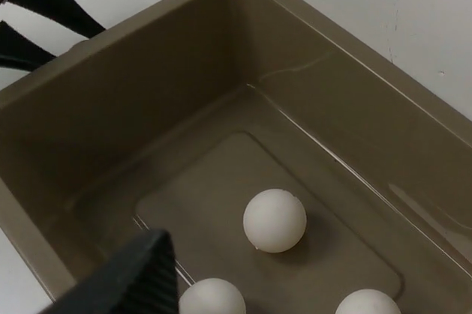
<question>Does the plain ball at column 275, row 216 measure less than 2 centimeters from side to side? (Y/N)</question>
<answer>N</answer>
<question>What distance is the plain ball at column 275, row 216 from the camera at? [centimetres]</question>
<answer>42</answer>
